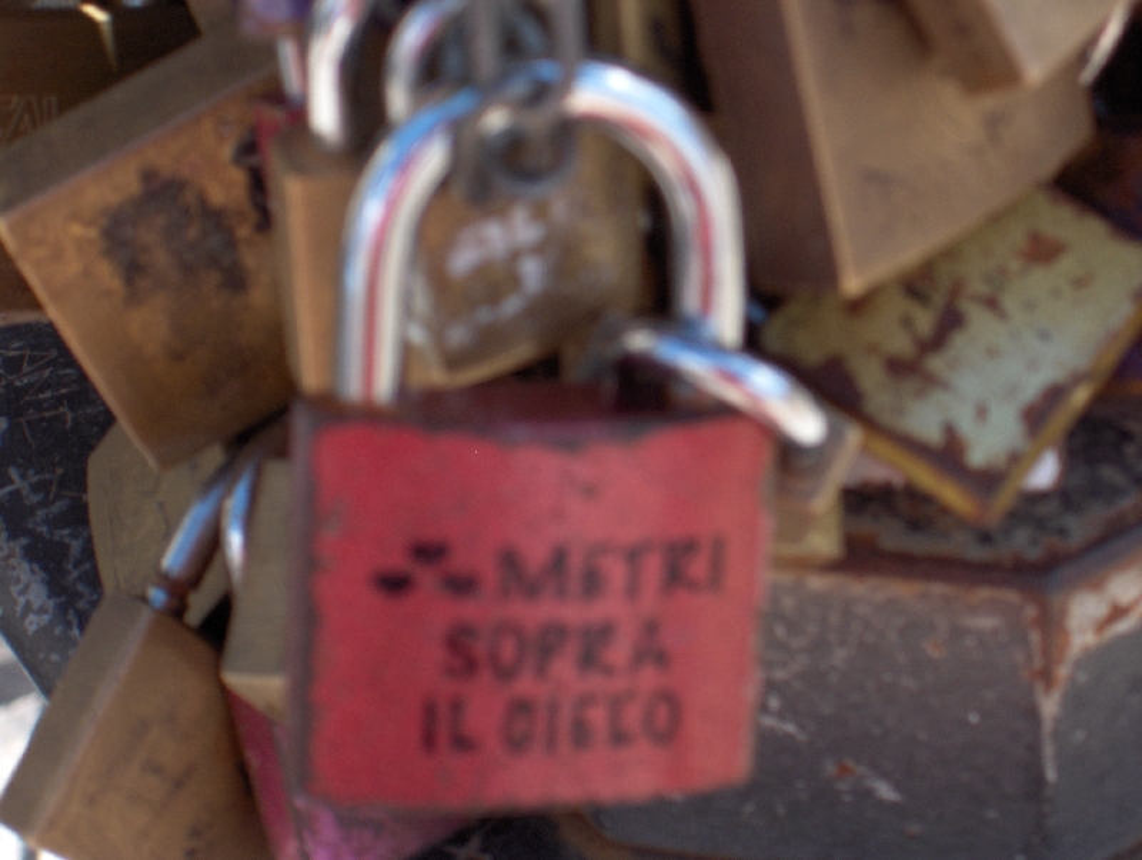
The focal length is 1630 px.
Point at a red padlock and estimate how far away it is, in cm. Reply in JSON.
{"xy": [527, 526], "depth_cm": 13.9}
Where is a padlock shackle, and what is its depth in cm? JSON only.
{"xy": [433, 163], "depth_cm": 13.4}
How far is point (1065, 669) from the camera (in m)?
0.187
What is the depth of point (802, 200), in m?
0.160
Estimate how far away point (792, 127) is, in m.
0.159
